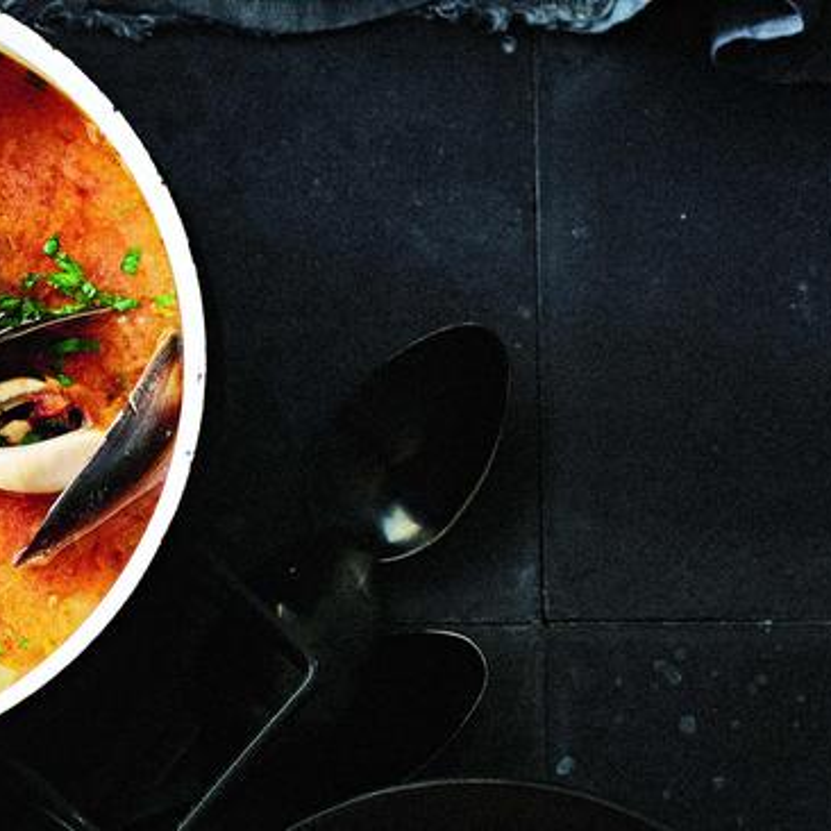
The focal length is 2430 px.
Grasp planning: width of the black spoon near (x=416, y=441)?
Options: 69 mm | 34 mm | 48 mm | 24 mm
48 mm
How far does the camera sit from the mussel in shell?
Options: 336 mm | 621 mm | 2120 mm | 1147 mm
621 mm
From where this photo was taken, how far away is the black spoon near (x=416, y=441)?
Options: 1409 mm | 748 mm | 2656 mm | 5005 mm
748 mm
